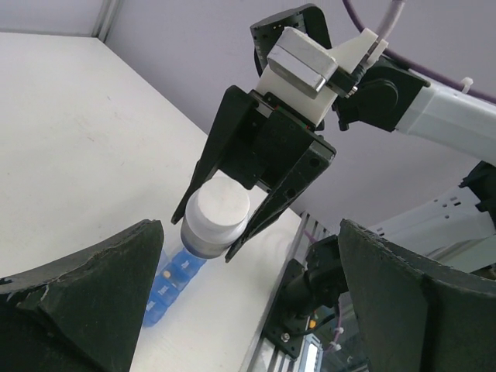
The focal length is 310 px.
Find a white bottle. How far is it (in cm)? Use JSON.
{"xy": [215, 218], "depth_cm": 21.2}
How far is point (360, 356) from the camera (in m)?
0.554
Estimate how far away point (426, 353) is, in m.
0.073
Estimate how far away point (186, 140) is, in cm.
69.4
